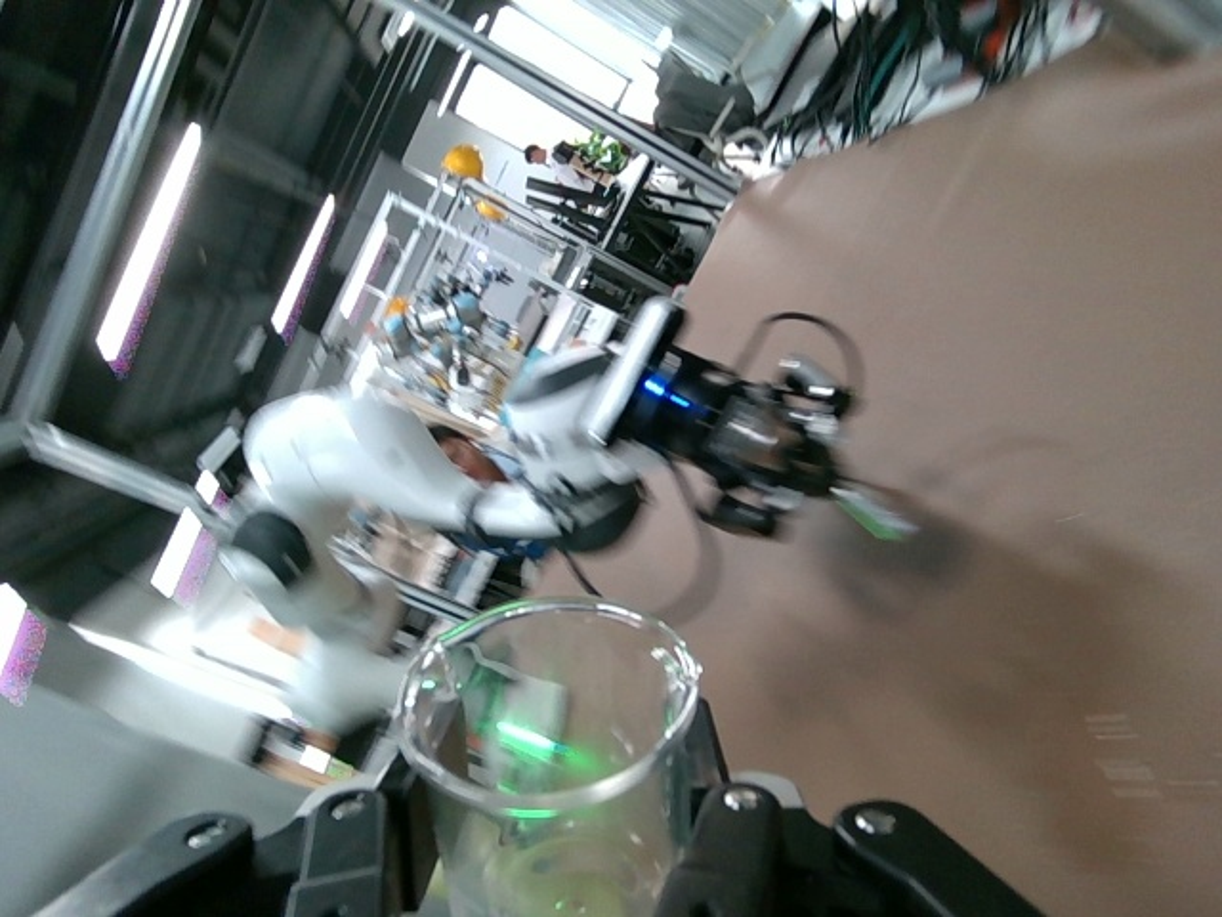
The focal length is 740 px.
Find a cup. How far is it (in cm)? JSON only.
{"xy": [545, 717], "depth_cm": 15.3}
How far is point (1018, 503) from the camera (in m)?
0.49
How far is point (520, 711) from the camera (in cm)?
15.1
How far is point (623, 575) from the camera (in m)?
1.19
